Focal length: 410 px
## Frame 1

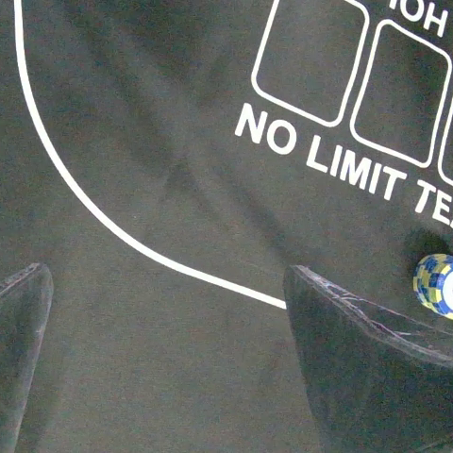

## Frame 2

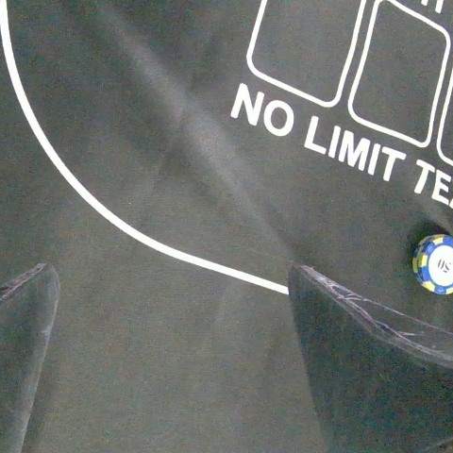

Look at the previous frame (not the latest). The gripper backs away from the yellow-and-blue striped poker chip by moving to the left.
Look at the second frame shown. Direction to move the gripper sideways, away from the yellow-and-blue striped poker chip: left.
